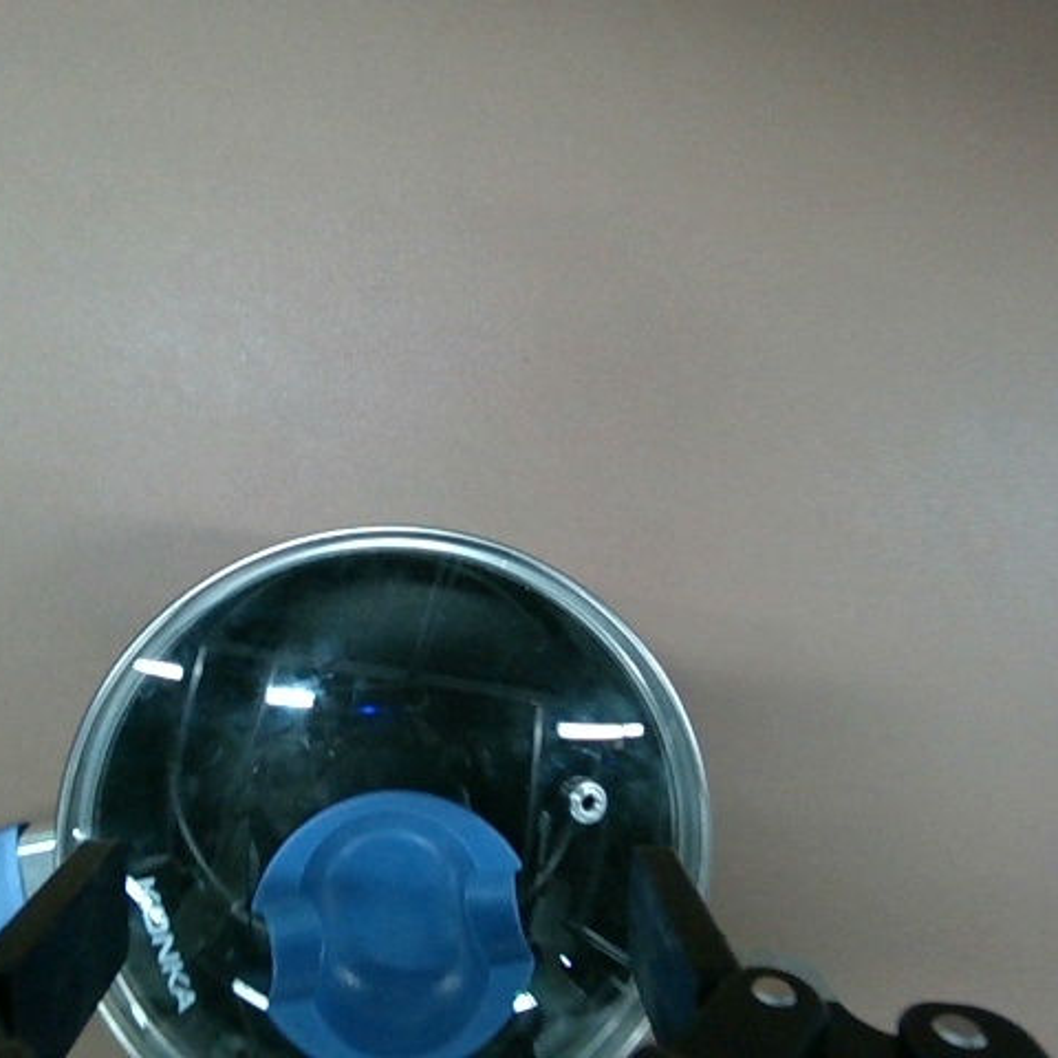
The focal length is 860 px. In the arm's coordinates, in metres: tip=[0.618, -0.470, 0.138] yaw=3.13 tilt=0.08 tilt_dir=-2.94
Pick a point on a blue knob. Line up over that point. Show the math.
Blue knob: at (393, 924)
Where the gripper would land: (380, 834)
Error right in the image ~ 0.002 m
Error up in the image ~ -0.019 m
Image right, in the arm's axes = (cos(yaw), sin(yaw)) = (cos(3.13), sin(3.13)) = (-1.000, 0.012)
Image up, in the arm's axes = (-sin(yaw), cos(yaw)) = (-0.012, -1.000)
Move = error right * image right + error up * image up = 0.002 * (-1.000, 0.012) + (-0.019) * (-0.012, -1.000) = (-0.002, 0.019) m
Target = tip + move = (0.618, -0.470) + (-0.002, 0.019) = (0.616, -0.451) m
Distance to move = sqrt((-0.002)**2 + 0.019**2) = 0.019 m
Already lined up (within 0.02 m)? 0.019 < 0.02, so yes
